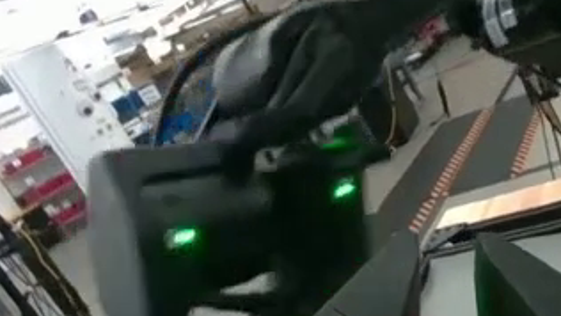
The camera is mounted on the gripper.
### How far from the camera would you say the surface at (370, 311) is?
7.2cm.

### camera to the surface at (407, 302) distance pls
7.5cm.

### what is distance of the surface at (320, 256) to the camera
26.6cm.

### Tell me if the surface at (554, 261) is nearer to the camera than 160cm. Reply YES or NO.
YES.

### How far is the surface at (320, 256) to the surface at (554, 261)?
54.4cm.

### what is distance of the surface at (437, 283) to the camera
80.4cm.

